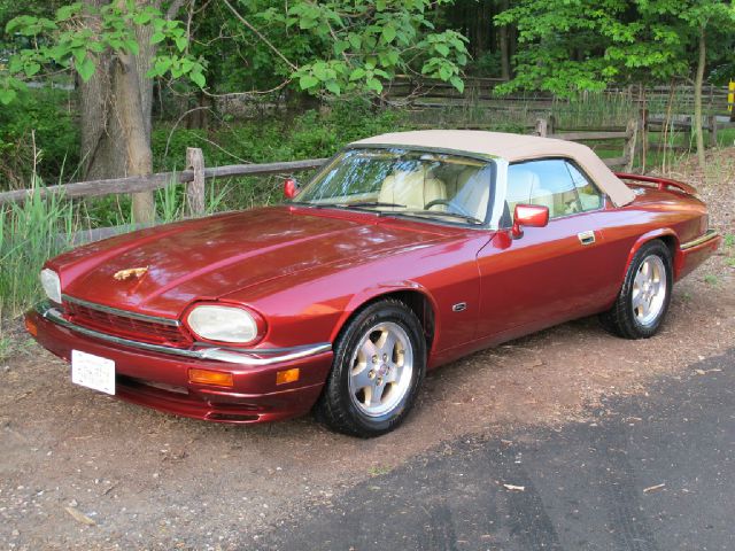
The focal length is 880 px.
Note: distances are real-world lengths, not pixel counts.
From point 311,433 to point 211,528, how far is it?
3.33ft

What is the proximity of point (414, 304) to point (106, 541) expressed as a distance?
1896 mm

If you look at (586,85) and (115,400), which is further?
(586,85)

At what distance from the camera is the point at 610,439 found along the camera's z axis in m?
4.37

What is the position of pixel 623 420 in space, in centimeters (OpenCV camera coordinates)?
(134, 76, 461)

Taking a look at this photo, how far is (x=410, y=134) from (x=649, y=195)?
1933mm

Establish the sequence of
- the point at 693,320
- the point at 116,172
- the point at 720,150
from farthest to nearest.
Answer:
the point at 720,150, the point at 116,172, the point at 693,320

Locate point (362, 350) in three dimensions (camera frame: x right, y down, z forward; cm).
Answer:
(-2, 36, 417)

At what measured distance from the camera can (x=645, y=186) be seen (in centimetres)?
698

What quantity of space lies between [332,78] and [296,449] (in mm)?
4024

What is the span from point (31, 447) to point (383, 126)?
12.0 m

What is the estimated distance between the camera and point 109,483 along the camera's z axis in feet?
12.3

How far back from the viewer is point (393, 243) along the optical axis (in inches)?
177

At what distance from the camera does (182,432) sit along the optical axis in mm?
4289

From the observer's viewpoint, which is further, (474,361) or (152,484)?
(474,361)

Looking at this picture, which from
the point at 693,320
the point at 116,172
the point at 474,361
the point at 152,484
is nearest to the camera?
the point at 152,484

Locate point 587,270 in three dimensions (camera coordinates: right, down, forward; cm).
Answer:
(135, -3, 541)

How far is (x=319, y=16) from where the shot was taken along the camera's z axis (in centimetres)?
766

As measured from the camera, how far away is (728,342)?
609cm

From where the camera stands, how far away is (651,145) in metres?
16.1

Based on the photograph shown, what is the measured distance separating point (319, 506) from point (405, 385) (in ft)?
3.19

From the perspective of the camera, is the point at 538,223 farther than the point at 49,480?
Yes

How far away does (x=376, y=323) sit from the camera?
162 inches
